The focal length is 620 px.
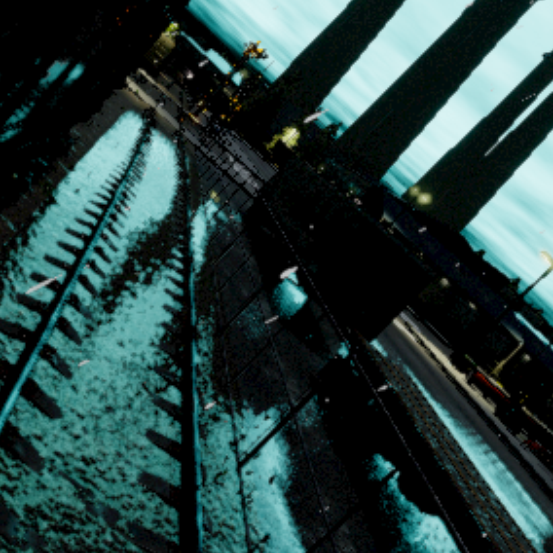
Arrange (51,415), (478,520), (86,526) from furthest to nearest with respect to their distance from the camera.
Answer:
(478,520), (51,415), (86,526)

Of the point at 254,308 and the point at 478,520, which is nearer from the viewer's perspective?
the point at 478,520

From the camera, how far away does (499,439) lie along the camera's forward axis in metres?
34.7

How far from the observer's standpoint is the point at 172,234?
48.6 ft

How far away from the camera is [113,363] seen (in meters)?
7.56

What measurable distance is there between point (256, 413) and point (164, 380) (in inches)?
96.5

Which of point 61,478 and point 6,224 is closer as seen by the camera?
point 61,478

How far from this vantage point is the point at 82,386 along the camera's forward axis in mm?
6571

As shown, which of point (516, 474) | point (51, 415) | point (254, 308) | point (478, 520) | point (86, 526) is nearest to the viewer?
point (86, 526)

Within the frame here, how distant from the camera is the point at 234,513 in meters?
7.14

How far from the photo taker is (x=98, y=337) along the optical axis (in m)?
7.70

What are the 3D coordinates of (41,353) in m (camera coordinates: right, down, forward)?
(-2.45, 0.80, 6.33)

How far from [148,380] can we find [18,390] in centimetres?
277

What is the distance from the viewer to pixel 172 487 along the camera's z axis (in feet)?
20.7

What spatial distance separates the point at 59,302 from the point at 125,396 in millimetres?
1321

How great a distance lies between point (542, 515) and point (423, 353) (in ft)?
56.8

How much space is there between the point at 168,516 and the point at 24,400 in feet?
5.73

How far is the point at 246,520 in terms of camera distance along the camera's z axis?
7165 mm

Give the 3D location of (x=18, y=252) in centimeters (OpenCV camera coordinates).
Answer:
(-346, -32, 797)

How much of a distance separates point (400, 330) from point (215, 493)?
37.1 metres

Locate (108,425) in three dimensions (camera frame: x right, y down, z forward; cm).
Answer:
(-175, 152, 640)

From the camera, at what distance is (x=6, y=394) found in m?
5.28
